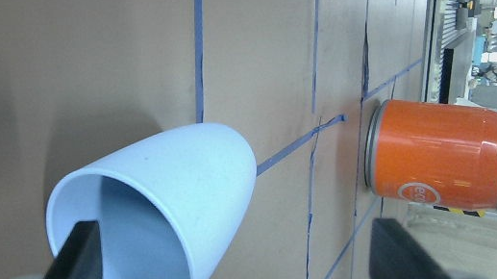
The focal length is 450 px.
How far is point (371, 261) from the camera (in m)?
0.143
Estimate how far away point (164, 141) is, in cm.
21.3
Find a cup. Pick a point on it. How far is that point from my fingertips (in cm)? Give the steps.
Where the fingertips would meet: pixel (235, 225), depth ≈ 15.9 cm
Cup: pixel (168, 198), depth ≈ 17.9 cm
Forward = object depth − fingertip depth = 17.9 − 15.9 = 2.0 cm
Right of the fingertips ≈ -2.5 cm
Down from the fingertips ≈ -0.6 cm
Distance = √(forward² + right² + down²) = √(2.0² + (-2.5)² + (-0.6)²) = 3.3 cm
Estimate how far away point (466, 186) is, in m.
0.696
